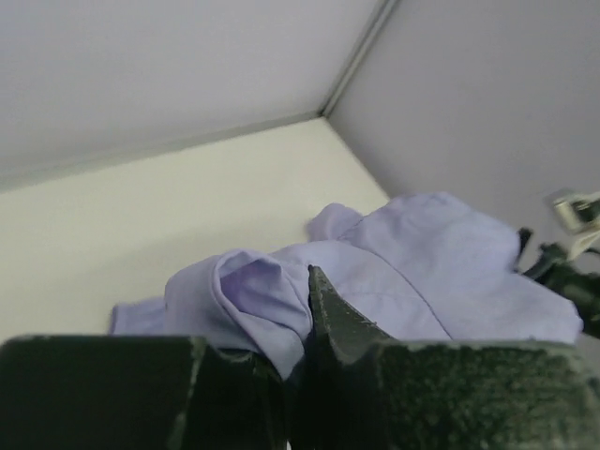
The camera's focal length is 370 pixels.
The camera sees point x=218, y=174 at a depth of 721mm.
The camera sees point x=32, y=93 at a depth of 473mm.
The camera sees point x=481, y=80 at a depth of 694mm.
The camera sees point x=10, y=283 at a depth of 486mm.
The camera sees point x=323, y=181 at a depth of 827mm.
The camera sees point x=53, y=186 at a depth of 581mm.
